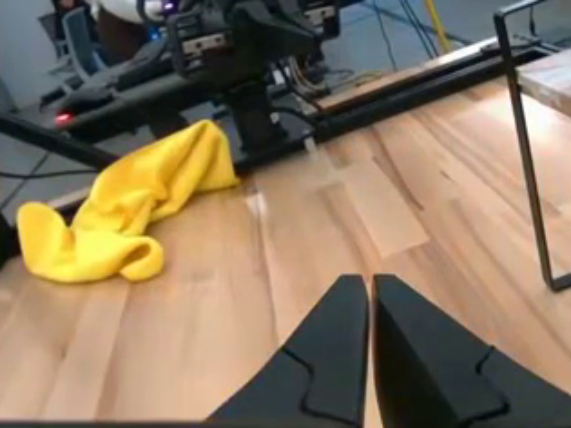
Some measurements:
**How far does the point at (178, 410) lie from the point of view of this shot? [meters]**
approximately 0.400 m

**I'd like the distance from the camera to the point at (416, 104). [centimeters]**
approximately 75.7 cm

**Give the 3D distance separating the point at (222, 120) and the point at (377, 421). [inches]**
approximately 22.1 in

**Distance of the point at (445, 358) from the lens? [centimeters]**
approximately 7.2 cm

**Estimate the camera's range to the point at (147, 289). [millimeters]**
approximately 569 mm

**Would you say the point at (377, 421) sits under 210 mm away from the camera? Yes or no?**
no

